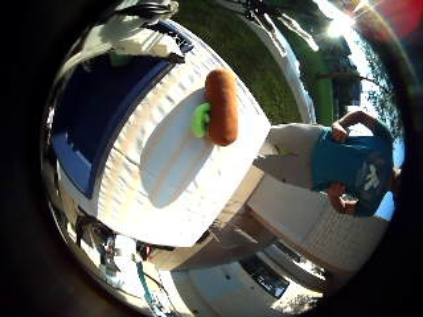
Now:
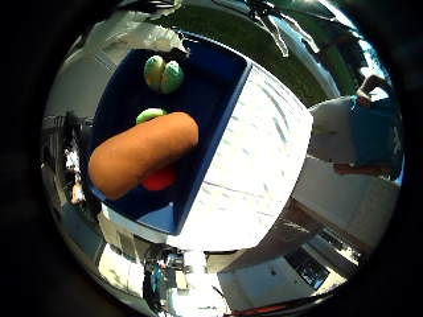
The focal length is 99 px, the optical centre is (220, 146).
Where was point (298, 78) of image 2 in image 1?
[277, 96]
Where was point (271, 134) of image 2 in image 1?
hidden
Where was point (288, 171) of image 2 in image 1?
[226, 172]
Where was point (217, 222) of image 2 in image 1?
[140, 208]
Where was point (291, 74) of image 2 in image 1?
[272, 90]
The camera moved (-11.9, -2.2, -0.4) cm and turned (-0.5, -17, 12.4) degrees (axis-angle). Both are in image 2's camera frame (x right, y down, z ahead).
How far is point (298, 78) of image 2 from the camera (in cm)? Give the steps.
Same point in image 1: (277, 96)
Lens distortion: too large to triangulate
Estimated depth ≈ 122.1 cm
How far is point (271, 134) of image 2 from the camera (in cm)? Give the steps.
Same point in image 1: hidden, so can't triangulate
Estimated depth ≈ 29.7 cm
